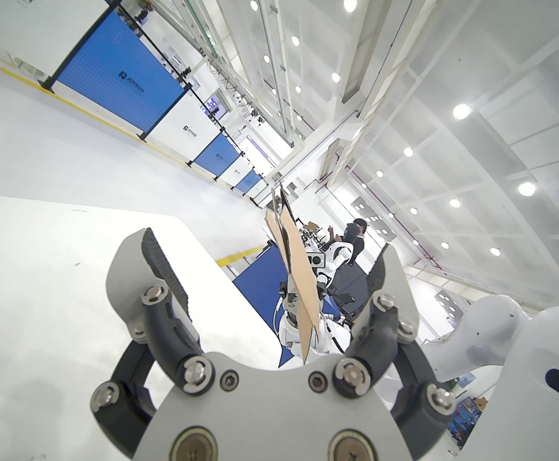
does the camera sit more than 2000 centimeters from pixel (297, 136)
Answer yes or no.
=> no
